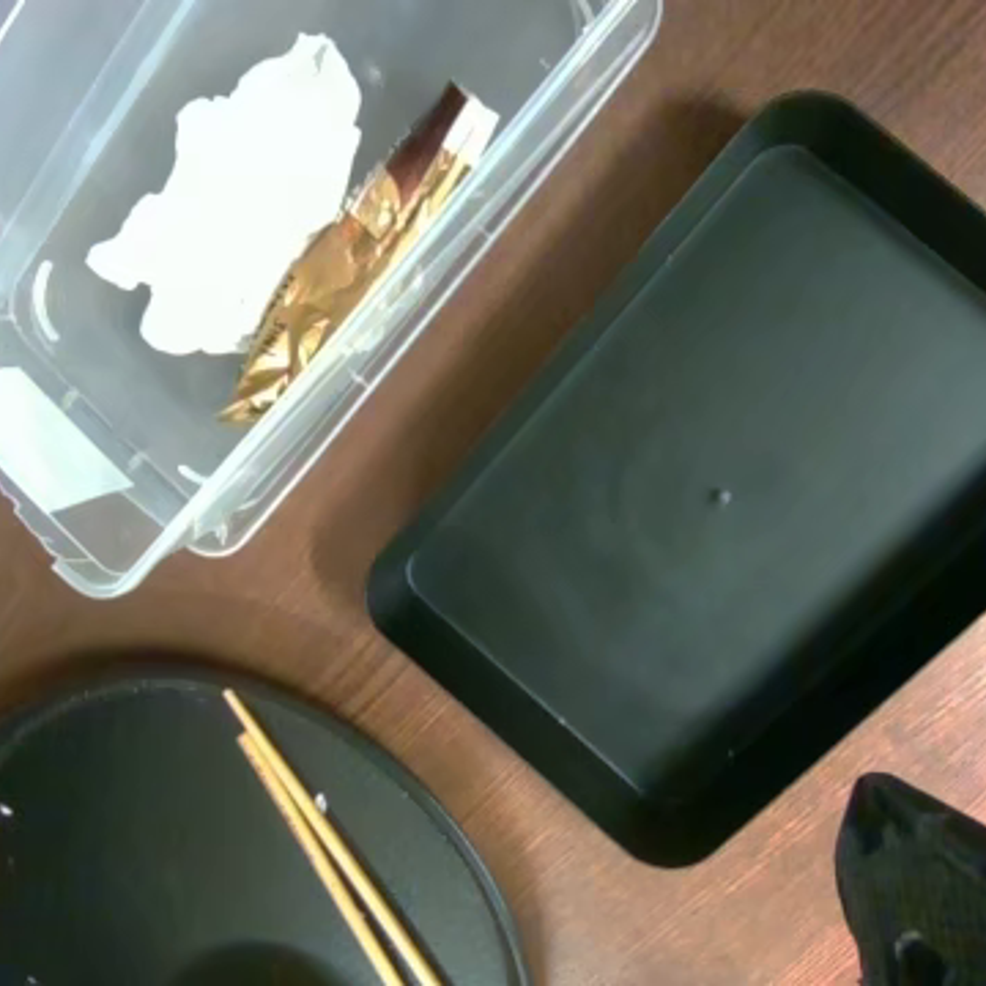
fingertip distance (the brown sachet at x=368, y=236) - 31.1 centimeters
